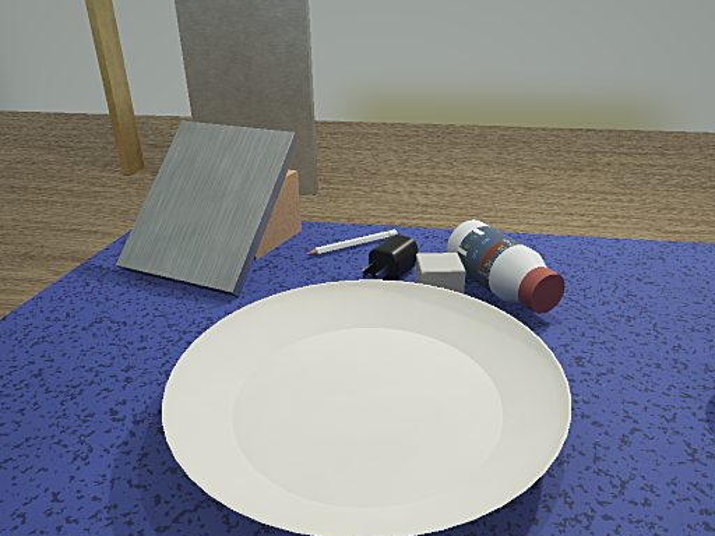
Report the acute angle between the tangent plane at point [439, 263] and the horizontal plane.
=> 0°
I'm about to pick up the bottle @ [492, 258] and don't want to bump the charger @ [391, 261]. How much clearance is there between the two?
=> 0.02 m
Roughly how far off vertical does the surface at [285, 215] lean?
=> 0°
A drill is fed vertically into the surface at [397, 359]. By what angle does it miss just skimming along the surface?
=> 90°
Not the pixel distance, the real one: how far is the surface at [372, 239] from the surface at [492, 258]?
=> 0.14 m
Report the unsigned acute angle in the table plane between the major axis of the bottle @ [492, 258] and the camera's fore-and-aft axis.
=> 24°
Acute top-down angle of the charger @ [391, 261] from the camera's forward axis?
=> 34°
